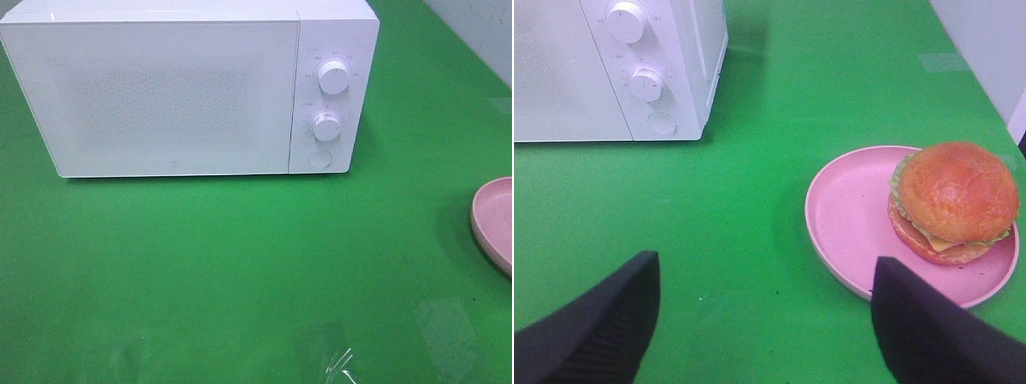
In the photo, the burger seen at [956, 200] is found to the right of the gripper.
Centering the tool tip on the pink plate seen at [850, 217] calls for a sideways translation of 3.7in to the right.
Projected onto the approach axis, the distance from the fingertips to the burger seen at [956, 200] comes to 8.0in.
